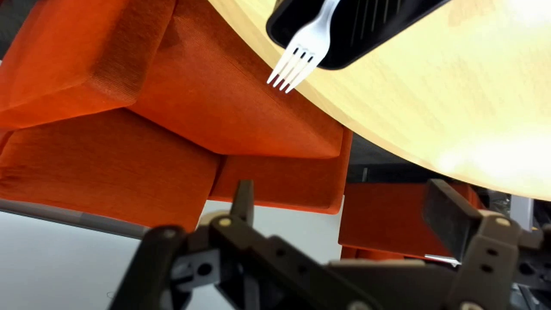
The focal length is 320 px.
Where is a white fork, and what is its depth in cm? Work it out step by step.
Location: (307, 48)
Edges: (293, 35), (325, 55)
Apparent size = √((325 − 293)² + (55 − 35)²) = 38 px
Real size ≈ 2.5 cm
Distance = focal length × real size ÷ apparent size = 320 × 2.5 ÷ 38 = 21.1 cm
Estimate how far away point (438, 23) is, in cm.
31.4
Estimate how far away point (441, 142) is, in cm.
55.5
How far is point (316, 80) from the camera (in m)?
0.45
